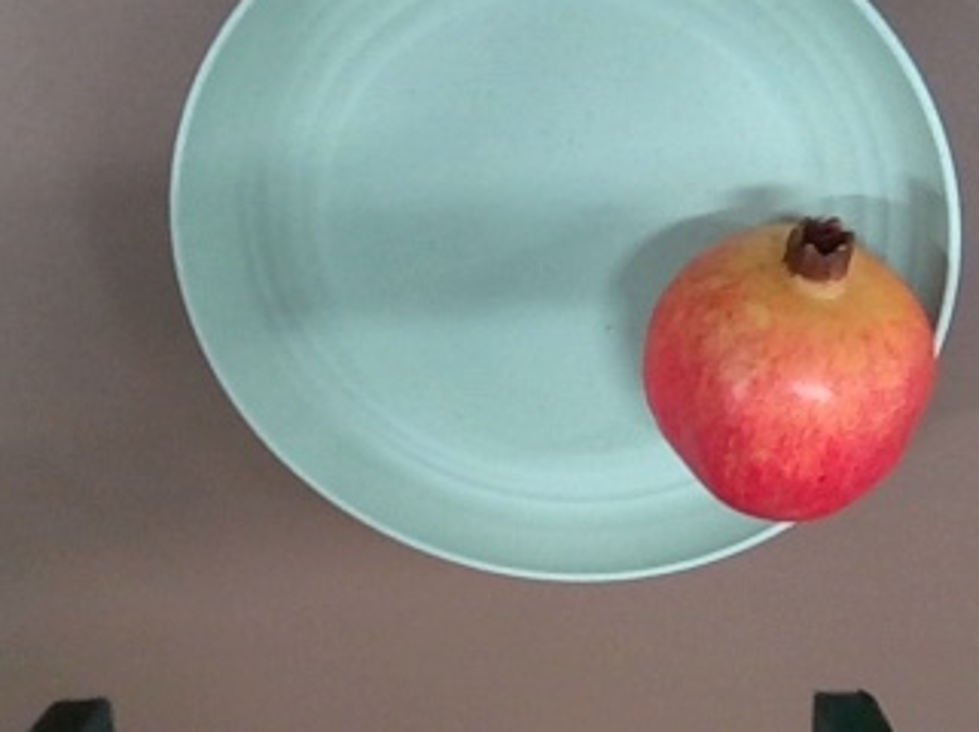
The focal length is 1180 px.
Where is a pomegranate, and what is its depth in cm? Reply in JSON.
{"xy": [791, 349], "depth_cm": 29.0}
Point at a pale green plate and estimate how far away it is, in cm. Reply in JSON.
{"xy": [513, 83], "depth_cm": 33.7}
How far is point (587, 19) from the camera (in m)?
0.326
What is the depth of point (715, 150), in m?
0.339
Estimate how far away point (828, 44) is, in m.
0.313
